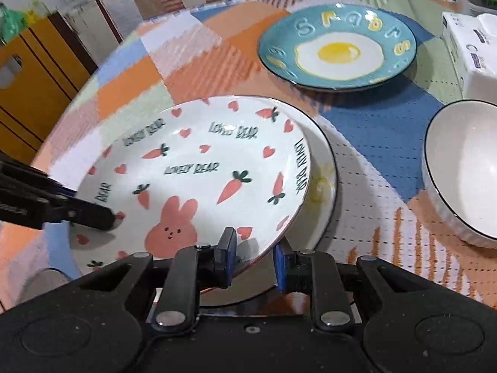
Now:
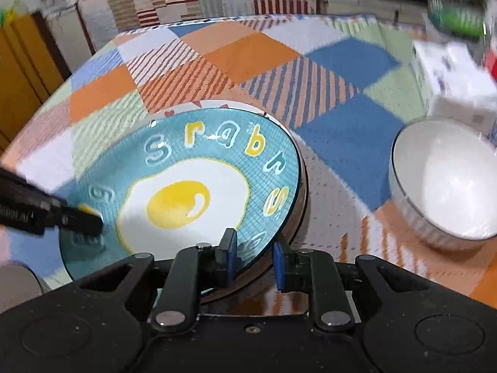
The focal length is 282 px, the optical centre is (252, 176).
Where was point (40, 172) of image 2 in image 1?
[73, 172]
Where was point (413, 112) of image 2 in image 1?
[448, 89]
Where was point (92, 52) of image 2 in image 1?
[118, 43]
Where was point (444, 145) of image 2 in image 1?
[480, 130]
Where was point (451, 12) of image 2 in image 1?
out of view
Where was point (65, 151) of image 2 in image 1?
[96, 150]
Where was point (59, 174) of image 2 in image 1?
hidden
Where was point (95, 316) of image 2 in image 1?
on the gripper
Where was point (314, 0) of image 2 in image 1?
out of view
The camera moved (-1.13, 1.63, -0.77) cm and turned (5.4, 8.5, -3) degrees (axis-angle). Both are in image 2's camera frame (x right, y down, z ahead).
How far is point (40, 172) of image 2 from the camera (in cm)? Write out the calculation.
Same point in image 1: (73, 172)
Lens distortion: too large to triangulate
Depth by eye ≈ 31.4 cm
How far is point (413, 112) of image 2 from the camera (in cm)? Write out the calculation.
Same point in image 1: (448, 89)
Lens distortion: too large to triangulate
Depth by eye ≈ 29.5 cm
